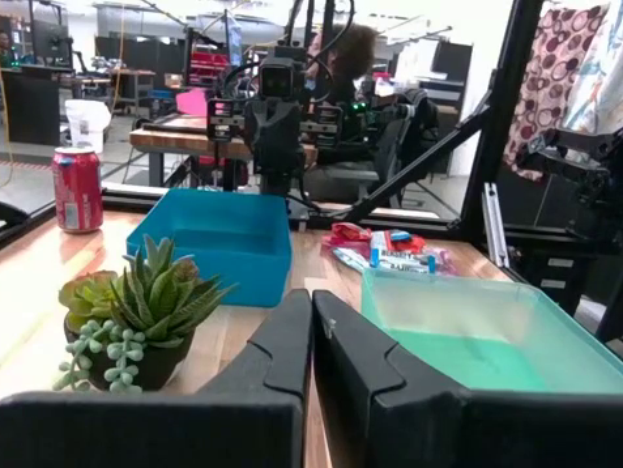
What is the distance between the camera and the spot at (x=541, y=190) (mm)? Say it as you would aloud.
Three thousand one hundred thirty-five millimetres

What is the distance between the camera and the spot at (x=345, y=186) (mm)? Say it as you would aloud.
Two thousand seventy-three millimetres

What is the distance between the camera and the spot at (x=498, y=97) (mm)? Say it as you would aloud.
Seven hundred nineteen millimetres

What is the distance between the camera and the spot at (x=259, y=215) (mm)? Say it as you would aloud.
Six hundred ninety millimetres

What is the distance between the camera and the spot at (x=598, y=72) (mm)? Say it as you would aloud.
Two thousand six hundred two millimetres

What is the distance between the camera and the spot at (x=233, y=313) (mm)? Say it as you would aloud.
Four hundred sixty-five millimetres

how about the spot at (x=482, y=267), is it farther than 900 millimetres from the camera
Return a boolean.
False

